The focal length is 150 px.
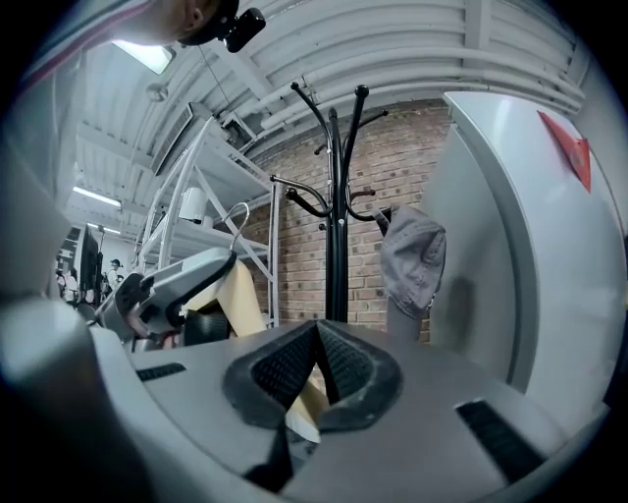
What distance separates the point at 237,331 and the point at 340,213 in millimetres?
280

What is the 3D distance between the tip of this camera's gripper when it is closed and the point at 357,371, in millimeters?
54

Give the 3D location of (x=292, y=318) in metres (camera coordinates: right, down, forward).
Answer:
(-0.138, 0.438, 0.881)

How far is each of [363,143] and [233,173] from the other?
2.963 ft

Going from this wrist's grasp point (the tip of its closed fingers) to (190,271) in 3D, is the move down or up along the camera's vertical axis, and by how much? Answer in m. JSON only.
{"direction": "up", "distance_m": 0.035}

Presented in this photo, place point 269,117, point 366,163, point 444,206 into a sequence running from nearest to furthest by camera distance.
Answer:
point 444,206 < point 366,163 < point 269,117

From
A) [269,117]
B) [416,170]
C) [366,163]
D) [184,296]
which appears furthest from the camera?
[269,117]

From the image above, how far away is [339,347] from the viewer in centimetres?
8.0

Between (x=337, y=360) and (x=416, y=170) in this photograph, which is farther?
(x=416, y=170)

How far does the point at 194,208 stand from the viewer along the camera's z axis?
25.90 inches

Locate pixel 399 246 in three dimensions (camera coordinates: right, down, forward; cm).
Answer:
(13.4, -0.5, 21.6)

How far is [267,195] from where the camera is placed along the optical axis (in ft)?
3.403

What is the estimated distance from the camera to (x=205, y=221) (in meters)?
0.982

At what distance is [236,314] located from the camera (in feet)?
0.398

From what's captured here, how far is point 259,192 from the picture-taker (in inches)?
41.11

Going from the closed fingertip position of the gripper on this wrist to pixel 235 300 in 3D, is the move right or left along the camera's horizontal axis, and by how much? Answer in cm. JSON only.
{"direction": "left", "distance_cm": 6.6}

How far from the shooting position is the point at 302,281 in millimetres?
901

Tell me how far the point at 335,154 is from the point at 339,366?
0.412m

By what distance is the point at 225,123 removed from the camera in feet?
3.259

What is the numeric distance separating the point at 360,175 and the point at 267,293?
3.299 ft

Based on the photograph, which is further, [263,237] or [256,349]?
[263,237]

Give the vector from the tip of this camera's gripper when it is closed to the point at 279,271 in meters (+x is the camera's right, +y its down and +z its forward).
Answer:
(-0.234, 0.099, 0.878)

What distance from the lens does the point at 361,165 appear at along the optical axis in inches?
34.49

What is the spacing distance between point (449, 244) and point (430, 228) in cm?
22.7

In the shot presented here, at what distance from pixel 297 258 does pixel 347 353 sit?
2.891ft

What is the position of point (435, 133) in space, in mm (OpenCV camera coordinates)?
(815, -786, 686)

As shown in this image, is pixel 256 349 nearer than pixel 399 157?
Yes
